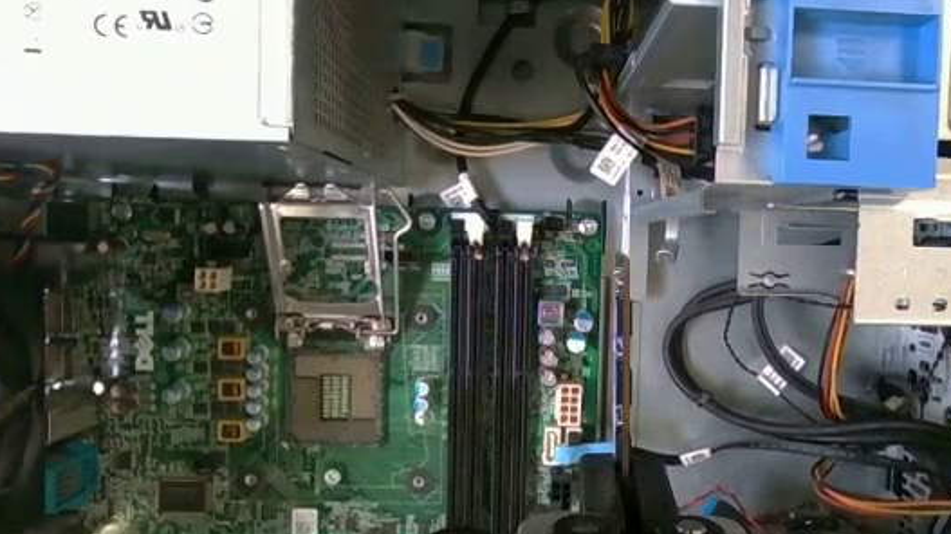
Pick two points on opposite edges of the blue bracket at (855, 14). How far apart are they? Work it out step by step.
True size ≈ 4.3 cm
Endpoints: (765, 11), (941, 17)
Size in the image = √((941 - 765)² + (17 - 11)²) = 176 px
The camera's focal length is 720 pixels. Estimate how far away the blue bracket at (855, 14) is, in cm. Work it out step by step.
Distance from the camera = focal length × true size / size in the image = 720 × 4.3 / 176 = 17.6 cm
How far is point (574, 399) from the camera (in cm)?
31.7
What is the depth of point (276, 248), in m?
0.299
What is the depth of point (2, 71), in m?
0.169
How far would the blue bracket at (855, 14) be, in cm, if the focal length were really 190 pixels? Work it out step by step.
Distance from the camera = focal length × true size / size in the image = 190 × 4.3 / 176 = 4.6 cm
